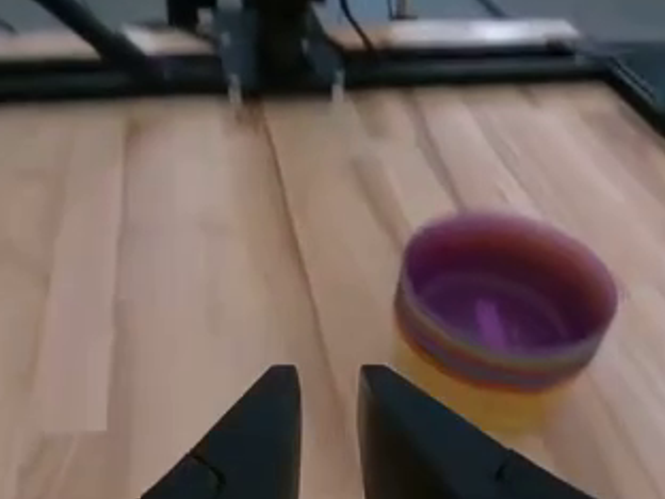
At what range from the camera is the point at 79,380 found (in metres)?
0.403

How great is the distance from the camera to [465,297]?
44.6 cm

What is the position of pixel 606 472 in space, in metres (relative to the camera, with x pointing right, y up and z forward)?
(0.151, -0.124, 0.393)

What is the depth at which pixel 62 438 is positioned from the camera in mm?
370

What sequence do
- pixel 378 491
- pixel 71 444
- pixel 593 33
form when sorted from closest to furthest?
pixel 378 491
pixel 71 444
pixel 593 33

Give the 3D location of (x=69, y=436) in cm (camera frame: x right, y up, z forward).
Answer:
(-14.7, -10.4, 37.1)

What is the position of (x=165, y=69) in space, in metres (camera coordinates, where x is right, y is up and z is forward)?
(-0.171, 0.183, 0.698)

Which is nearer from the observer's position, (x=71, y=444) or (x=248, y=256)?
(x=71, y=444)

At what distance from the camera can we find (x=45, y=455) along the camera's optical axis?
1.181 feet

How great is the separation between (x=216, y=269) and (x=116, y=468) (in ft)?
0.566

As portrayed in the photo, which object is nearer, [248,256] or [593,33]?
[248,256]

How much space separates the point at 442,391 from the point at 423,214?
7.73 inches

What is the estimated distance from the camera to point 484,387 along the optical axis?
392 millimetres

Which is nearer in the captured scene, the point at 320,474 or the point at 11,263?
the point at 320,474

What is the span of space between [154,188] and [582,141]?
16.23 inches

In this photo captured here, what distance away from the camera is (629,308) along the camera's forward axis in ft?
1.660

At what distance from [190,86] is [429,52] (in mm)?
280

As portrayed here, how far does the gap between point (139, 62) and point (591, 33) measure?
2858 mm

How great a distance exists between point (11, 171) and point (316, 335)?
312mm

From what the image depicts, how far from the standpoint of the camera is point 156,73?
2.268ft

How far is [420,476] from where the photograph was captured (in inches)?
3.07

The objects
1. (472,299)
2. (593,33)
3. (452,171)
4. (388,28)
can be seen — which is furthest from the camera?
(593,33)

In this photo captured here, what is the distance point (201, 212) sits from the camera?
54.6 cm
